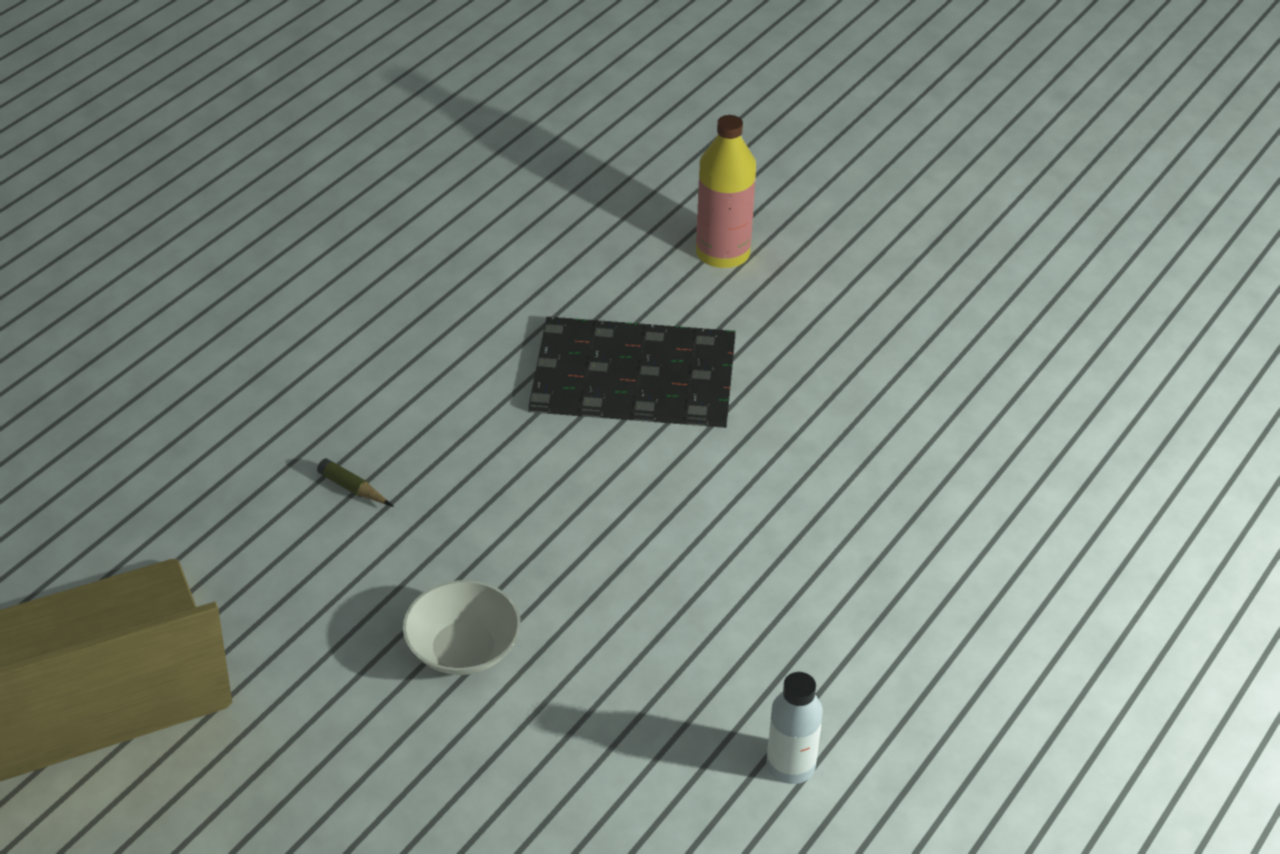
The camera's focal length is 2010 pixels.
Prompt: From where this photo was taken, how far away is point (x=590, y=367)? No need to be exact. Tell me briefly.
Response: Around 2.3 metres.

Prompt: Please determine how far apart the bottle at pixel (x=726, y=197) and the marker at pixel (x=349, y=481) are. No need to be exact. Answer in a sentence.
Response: That's roughly 0.6 metres.

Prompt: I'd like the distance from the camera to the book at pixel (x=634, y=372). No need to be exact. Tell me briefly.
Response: Around 2.3 metres.

